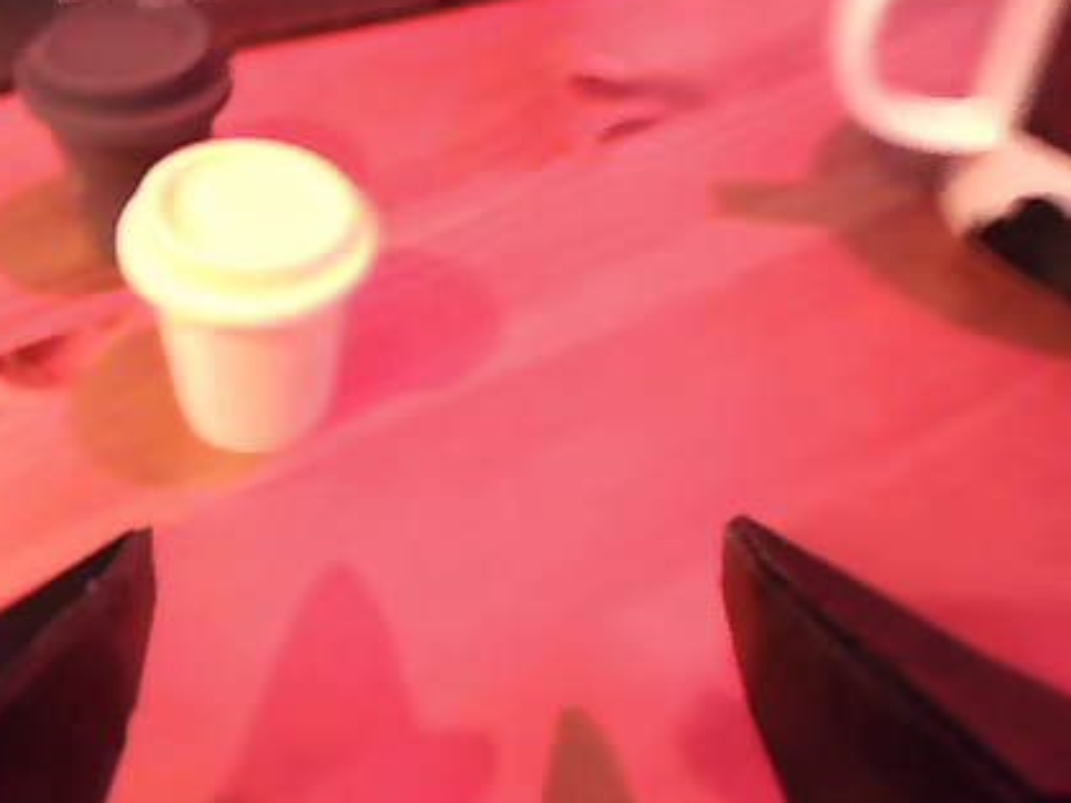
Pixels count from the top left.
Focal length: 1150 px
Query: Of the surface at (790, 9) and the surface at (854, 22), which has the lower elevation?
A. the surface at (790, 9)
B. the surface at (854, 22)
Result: A
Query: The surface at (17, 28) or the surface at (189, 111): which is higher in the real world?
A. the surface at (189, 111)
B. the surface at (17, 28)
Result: A
